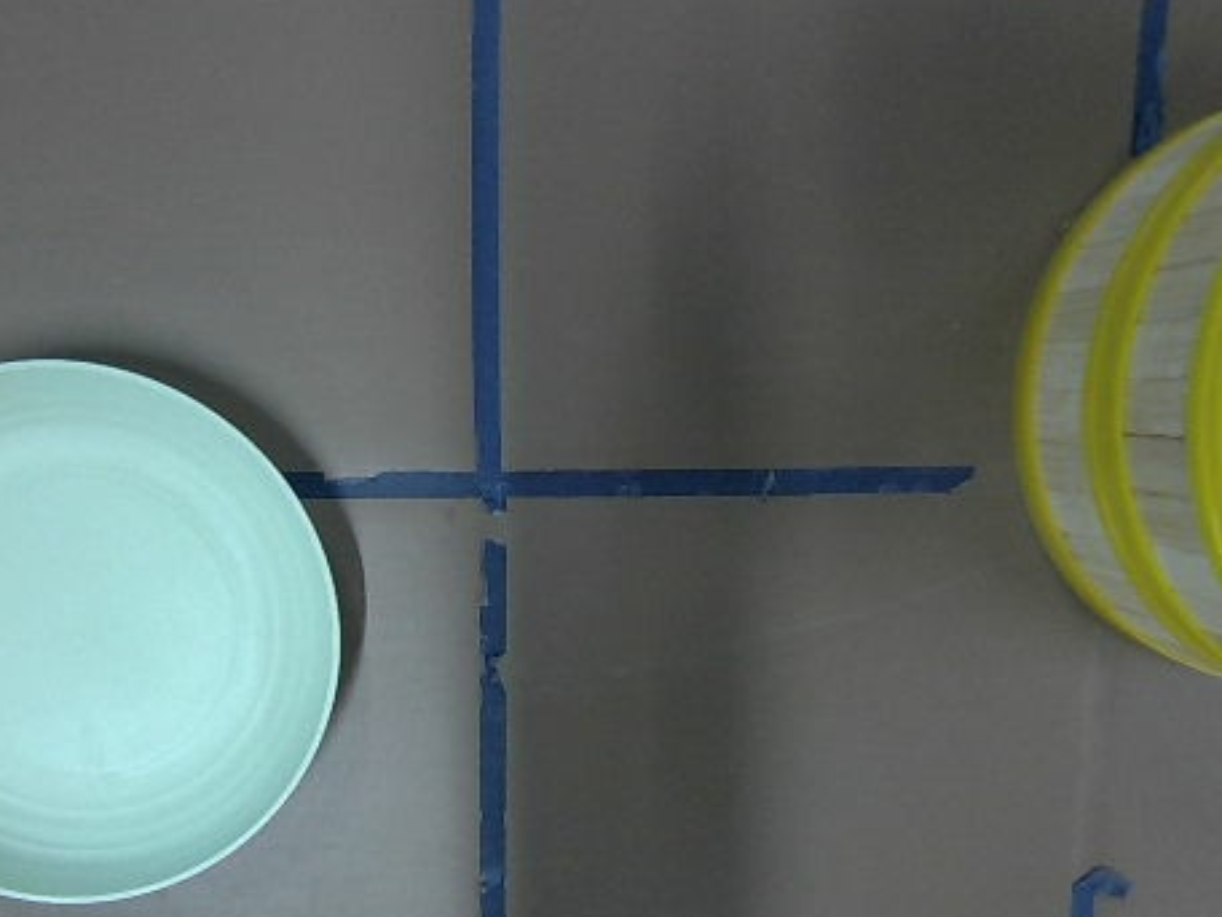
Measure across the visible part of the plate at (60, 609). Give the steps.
True size ≈ 19.8 cm
Opposite edges: (60, 363), (60, 899)
Apparent size = 899 − 363 = 536 px
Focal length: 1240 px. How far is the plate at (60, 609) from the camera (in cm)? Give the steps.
Distance from the camera = focal length × true size / apparent size = 1240 × 19.8 / 536 = 45.8 cm
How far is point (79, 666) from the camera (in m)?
0.473
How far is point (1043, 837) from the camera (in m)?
0.501
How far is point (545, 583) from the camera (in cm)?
47.9
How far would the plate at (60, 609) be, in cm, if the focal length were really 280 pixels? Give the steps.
Distance from the camera = focal length × true size / apparent size = 280 × 19.8 / 536 = 10.3 cm
